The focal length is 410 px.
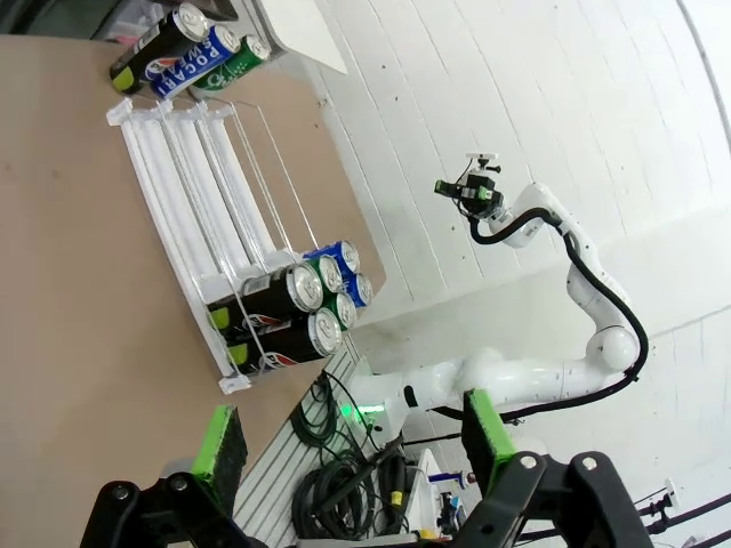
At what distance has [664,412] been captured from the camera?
1871 millimetres

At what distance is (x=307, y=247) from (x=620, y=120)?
5.598 ft

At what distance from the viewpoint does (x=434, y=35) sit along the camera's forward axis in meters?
1.760

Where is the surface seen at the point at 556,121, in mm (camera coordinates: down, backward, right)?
(-738, -1710, 906)

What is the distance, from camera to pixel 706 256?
159.8 centimetres

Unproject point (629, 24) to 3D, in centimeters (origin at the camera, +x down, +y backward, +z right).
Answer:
(-124.6, -144.9, 130.3)

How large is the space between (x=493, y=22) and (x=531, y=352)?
1.667 meters

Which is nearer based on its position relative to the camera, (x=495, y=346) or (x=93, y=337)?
(x=93, y=337)

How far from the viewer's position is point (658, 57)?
145.1 cm

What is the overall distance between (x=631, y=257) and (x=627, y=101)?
76.6 centimetres

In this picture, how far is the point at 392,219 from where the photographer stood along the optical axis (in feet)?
6.796

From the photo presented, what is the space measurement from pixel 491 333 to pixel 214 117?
70.79 inches

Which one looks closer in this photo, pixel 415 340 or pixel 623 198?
pixel 623 198

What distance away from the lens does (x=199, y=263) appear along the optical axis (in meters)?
0.495

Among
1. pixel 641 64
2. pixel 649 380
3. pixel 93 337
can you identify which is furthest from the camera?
pixel 649 380

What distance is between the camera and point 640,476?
201.2cm

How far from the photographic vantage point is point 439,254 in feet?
6.695

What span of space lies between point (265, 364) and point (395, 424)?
0.642 m

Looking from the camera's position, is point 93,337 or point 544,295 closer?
point 93,337

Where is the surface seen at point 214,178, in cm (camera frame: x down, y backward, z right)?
(-14.6, -56.9, -21.9)

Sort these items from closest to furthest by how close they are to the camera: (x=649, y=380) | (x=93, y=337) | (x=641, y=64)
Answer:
1. (x=93, y=337)
2. (x=641, y=64)
3. (x=649, y=380)

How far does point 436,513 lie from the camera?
1072 millimetres

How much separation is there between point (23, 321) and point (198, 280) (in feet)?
0.767
